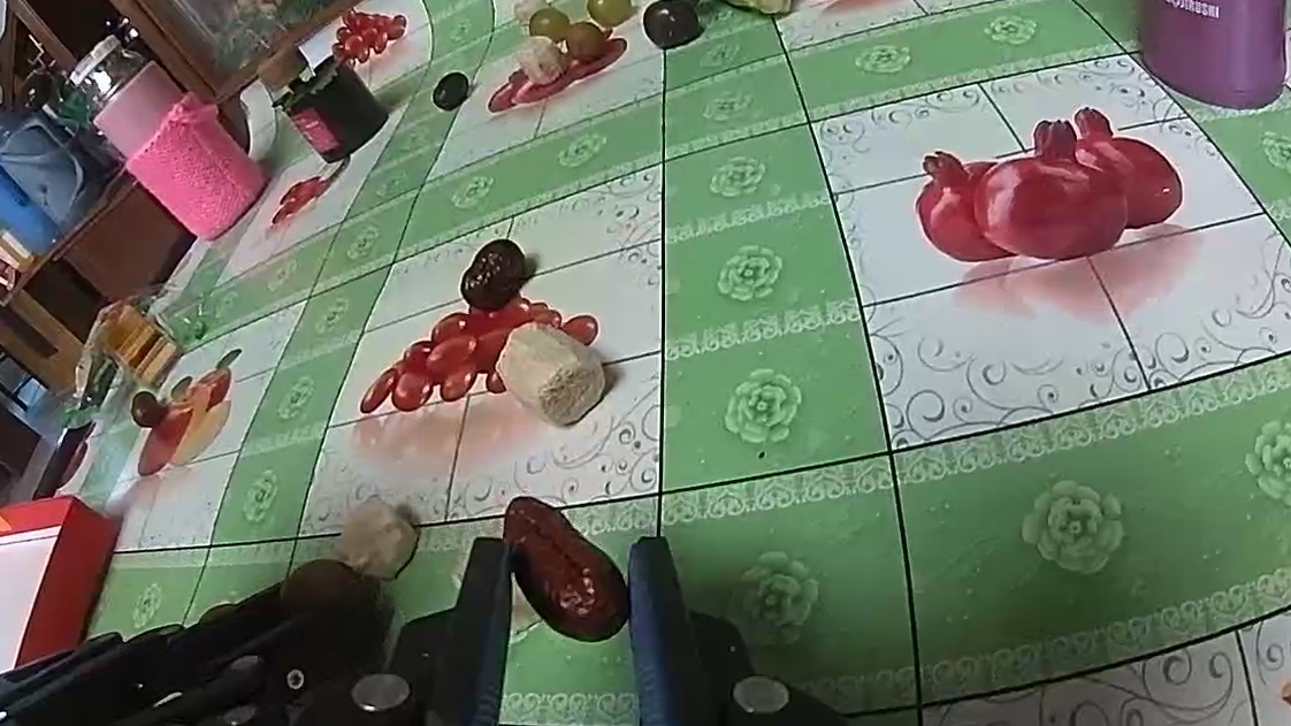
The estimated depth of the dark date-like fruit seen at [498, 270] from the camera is 24 centimeters.
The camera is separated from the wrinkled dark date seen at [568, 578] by 12 centimeters.
